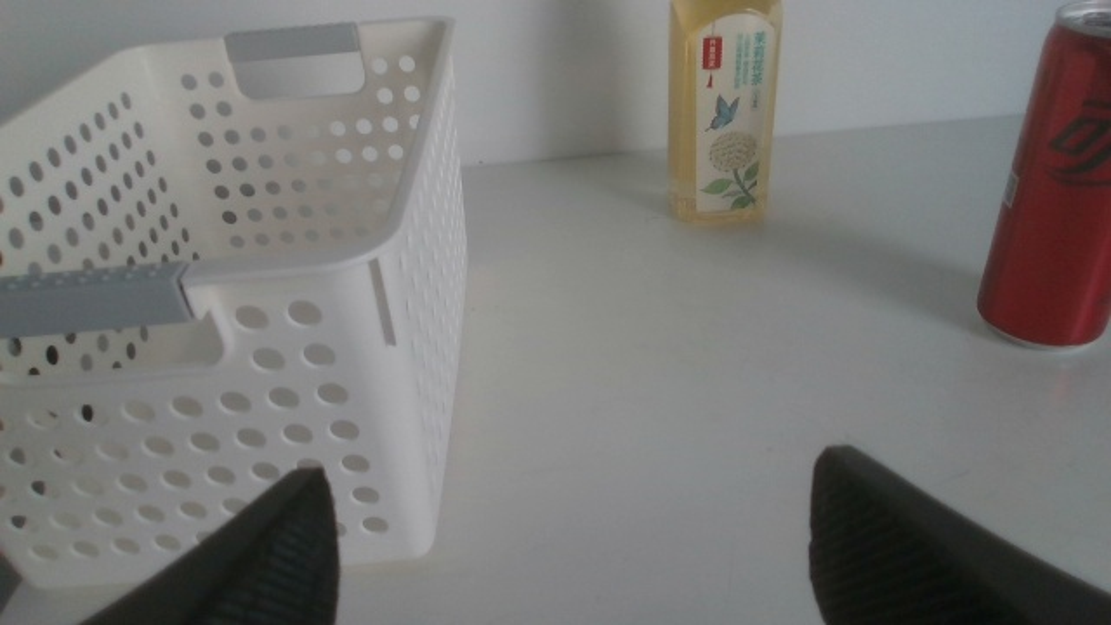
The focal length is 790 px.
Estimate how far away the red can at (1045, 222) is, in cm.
35.1
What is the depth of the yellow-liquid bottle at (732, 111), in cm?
47.1
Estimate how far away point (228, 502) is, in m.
0.27
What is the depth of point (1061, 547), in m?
0.26
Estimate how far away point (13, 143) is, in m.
0.31
